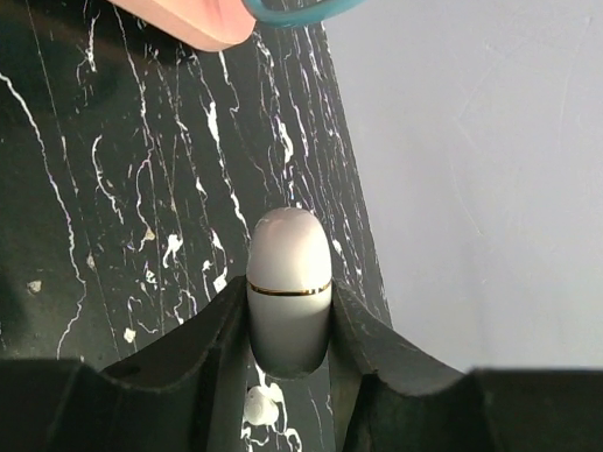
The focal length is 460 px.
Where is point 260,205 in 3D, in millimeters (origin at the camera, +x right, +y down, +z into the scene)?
(-30, -15, 338)

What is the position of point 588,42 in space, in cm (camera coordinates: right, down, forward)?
(37.9, -24.3, 60.5)

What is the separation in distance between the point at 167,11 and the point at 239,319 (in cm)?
17.5

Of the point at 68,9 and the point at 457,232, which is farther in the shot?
the point at 457,232

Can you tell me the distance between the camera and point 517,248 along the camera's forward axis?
2.207ft

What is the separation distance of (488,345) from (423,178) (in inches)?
11.02

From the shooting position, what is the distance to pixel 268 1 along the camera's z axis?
1.459 ft

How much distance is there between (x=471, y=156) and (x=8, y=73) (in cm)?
62.3

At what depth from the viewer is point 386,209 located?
0.72m

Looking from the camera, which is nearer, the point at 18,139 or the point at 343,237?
the point at 18,139

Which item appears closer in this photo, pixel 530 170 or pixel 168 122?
pixel 168 122

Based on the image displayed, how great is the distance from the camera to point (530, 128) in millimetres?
642

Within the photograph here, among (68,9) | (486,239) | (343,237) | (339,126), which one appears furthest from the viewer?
(486,239)

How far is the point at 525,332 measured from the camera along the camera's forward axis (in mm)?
691

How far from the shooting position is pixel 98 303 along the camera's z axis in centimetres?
18.1

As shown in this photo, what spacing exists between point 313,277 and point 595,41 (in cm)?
67.0

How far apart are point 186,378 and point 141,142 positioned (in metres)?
0.18

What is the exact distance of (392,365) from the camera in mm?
78

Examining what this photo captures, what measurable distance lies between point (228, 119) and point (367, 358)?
0.26 meters

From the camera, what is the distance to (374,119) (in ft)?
2.31

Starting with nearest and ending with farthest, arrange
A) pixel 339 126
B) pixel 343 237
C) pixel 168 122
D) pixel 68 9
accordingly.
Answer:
pixel 68 9 < pixel 168 122 < pixel 343 237 < pixel 339 126

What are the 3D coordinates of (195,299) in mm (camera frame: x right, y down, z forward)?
(-57, 40, 241)

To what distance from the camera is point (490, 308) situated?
0.70m
